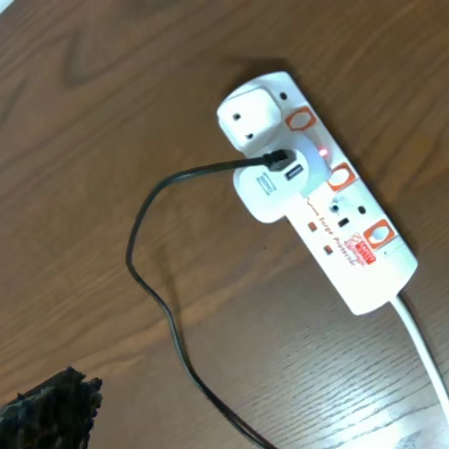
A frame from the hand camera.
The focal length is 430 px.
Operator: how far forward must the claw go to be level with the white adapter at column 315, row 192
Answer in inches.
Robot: 10
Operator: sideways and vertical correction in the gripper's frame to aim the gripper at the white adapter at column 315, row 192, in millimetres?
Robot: 21 to the right / 38 down
